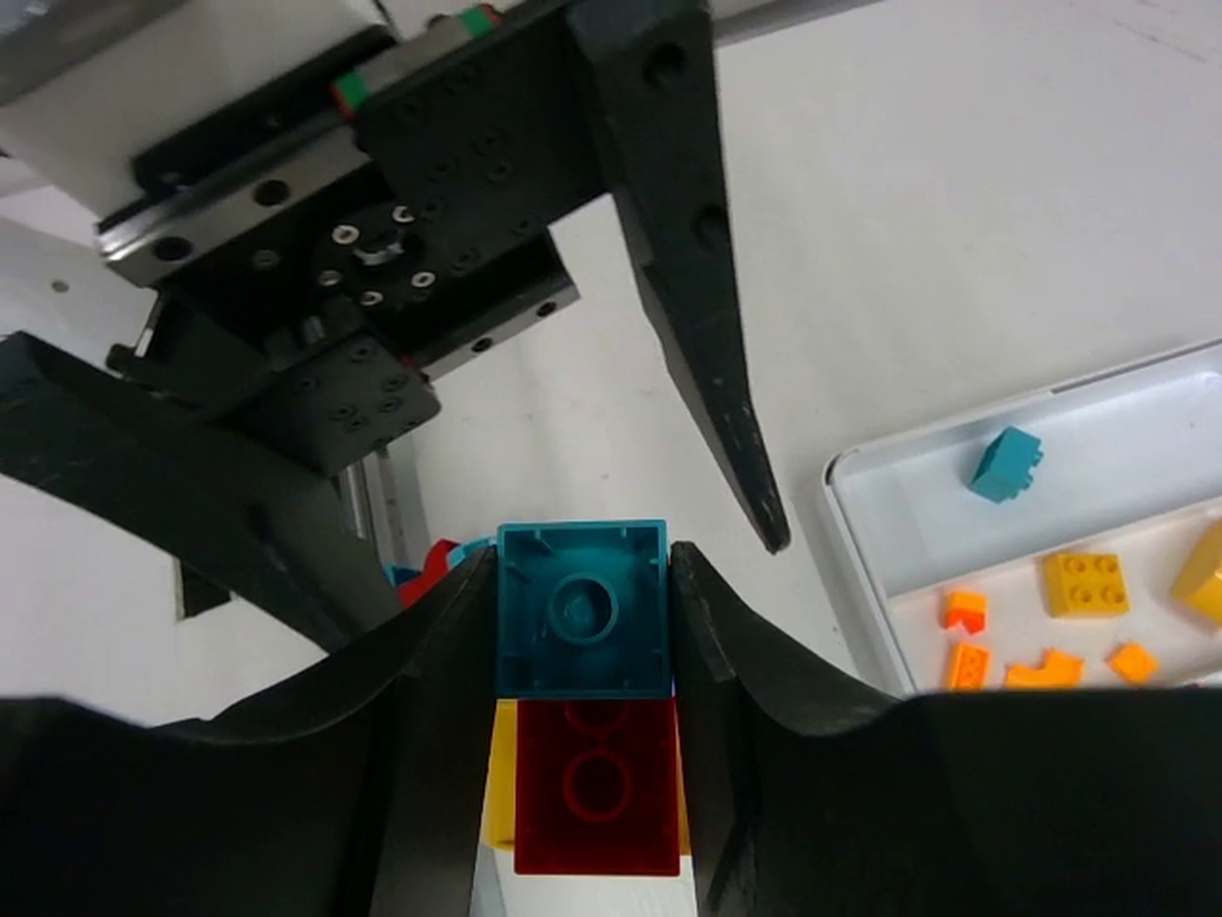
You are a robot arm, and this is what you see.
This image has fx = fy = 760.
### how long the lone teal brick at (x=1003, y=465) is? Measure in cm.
Approx. 4.2 cm.

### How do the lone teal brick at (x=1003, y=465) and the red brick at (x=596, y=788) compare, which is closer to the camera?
The red brick.

